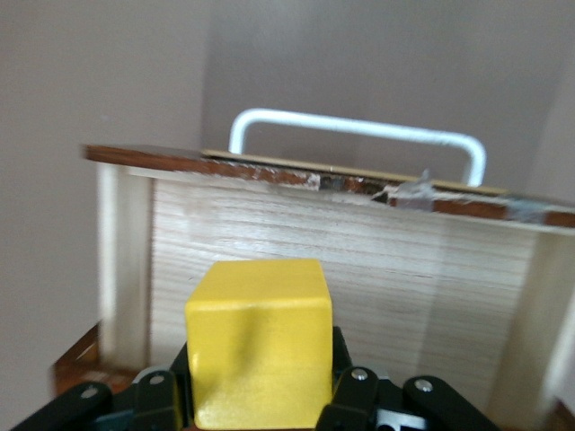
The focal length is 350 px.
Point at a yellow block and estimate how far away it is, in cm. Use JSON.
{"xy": [259, 339], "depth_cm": 12.1}
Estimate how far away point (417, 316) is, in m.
0.283
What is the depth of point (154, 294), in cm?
29.2
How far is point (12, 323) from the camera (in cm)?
45.8
